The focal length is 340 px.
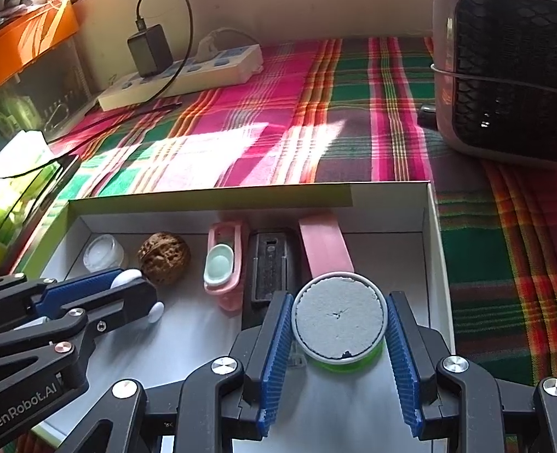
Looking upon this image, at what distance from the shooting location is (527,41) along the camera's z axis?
11.9cm

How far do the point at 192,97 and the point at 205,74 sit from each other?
0.103ft

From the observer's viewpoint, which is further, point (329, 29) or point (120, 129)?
point (329, 29)

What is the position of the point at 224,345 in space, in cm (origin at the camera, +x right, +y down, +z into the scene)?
(-2.7, 5.6, 15.1)

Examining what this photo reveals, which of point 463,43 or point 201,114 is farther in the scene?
point 201,114

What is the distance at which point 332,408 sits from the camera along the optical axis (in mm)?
119

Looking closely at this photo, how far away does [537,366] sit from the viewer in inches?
4.02

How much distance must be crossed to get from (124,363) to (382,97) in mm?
282

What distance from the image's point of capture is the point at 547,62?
0.12 m

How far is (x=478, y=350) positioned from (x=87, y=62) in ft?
2.31

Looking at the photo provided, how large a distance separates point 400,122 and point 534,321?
17.8 cm

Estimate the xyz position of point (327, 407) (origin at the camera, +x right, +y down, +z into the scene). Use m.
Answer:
(0.017, 0.072, 0.120)

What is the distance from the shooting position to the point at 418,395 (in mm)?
68

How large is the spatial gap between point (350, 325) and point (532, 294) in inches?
3.77

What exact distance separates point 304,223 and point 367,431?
9.7 centimetres

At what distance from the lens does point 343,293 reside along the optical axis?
0.12 m

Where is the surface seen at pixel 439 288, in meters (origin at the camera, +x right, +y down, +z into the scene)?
(0.059, 0.024, 0.113)

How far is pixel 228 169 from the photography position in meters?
0.25

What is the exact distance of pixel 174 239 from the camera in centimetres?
17.8

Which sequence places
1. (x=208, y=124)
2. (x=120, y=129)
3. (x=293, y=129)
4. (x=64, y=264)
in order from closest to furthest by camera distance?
(x=64, y=264)
(x=293, y=129)
(x=208, y=124)
(x=120, y=129)

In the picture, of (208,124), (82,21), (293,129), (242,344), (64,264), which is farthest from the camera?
(82,21)

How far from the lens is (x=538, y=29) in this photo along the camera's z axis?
111 millimetres

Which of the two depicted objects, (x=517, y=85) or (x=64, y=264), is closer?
(x=517, y=85)
